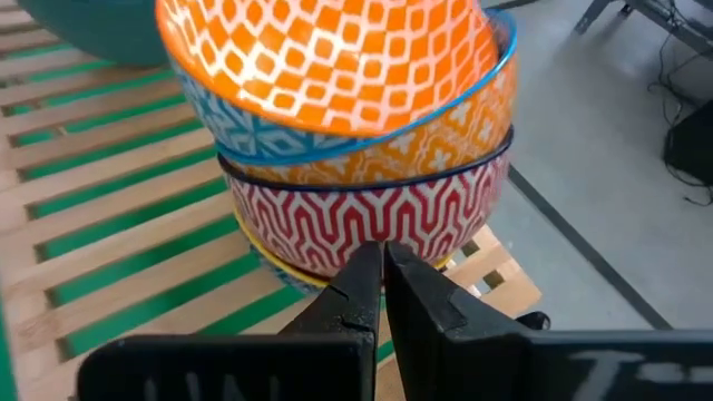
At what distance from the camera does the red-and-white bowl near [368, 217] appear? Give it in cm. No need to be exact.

11 cm

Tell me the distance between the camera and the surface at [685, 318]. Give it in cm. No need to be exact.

136 cm

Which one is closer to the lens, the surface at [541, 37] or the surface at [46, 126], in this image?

the surface at [46, 126]

